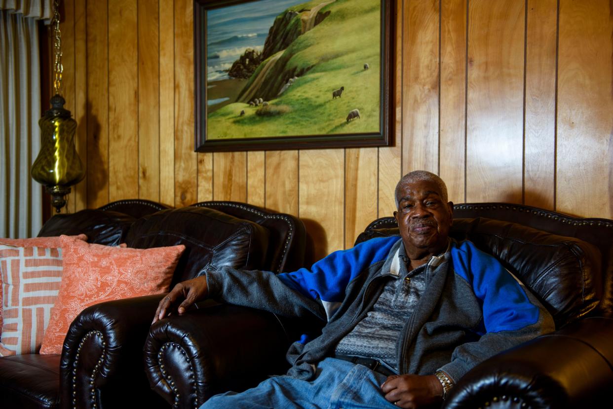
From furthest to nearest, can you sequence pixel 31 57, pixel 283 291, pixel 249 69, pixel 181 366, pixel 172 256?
pixel 31 57, pixel 249 69, pixel 172 256, pixel 283 291, pixel 181 366

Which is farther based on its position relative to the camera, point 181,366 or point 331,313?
point 331,313

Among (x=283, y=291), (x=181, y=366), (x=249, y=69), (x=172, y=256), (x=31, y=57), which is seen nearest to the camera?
(x=181, y=366)

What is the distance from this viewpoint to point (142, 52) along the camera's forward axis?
296 centimetres

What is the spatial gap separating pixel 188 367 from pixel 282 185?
49.3 inches

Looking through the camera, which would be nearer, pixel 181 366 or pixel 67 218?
pixel 181 366

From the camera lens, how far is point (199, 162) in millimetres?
2809

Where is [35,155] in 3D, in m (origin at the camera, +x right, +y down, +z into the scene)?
(-1.62, -0.30, 3.23)

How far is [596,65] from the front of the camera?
1.93 metres

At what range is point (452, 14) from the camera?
218cm

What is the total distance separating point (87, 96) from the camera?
3.20 meters

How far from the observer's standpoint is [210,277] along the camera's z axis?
173cm

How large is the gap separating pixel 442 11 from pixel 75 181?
6.85 ft

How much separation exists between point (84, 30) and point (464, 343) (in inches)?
111

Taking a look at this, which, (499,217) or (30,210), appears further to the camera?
(30,210)

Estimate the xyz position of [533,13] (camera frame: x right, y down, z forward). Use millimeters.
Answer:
(852, -718, 2023)

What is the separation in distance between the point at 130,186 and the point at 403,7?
1.76m

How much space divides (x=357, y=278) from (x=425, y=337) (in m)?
0.32

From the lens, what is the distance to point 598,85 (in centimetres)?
192

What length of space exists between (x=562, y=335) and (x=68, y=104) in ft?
9.98

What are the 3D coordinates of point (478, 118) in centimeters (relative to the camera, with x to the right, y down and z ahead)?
(68, -34, 214)

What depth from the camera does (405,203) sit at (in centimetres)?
172

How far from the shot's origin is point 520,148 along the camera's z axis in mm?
2074
